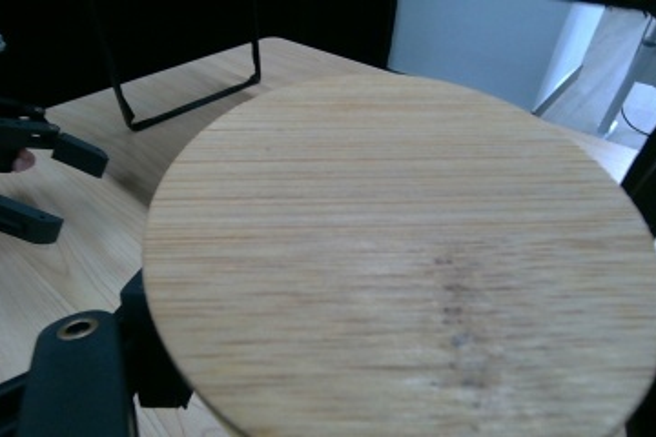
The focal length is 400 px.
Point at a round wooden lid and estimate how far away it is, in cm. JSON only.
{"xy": [405, 286], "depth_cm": 6.3}
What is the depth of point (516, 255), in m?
0.067
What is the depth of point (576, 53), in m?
1.880
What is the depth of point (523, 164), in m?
0.080
